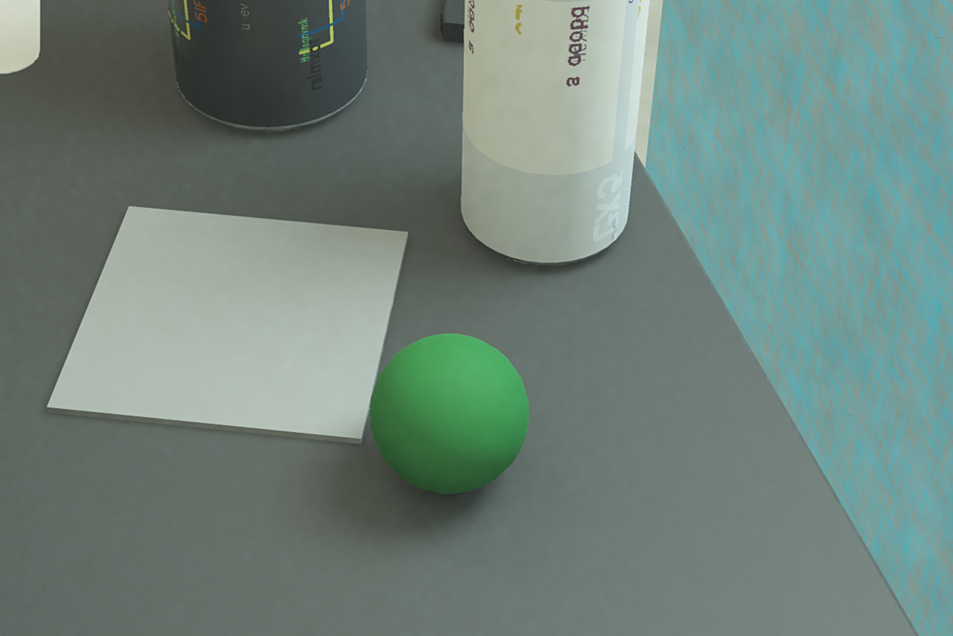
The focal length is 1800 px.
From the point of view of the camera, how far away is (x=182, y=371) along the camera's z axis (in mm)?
520

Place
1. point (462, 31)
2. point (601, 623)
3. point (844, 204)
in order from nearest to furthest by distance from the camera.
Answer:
point (601, 623) → point (462, 31) → point (844, 204)

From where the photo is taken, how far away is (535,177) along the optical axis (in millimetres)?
532

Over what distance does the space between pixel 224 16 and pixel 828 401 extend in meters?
0.88

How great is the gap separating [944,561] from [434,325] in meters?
0.78

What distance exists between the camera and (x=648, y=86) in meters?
1.99

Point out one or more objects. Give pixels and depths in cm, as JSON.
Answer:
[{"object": "ball", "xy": [449, 413], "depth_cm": 46.2}]

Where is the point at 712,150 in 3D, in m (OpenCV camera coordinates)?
(0.197, -0.140, 1.504)

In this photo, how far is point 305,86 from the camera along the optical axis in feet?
1.95

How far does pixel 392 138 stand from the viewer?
606mm

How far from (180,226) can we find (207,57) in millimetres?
60

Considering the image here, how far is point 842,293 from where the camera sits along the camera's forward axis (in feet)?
4.29

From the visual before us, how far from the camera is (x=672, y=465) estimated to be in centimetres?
50.0

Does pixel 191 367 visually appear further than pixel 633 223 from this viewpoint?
No

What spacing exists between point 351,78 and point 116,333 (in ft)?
0.43

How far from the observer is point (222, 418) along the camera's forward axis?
50.7cm

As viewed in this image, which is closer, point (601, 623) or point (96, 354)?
point (601, 623)

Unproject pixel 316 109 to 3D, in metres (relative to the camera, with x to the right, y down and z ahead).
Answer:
(-0.053, -0.070, 0.602)
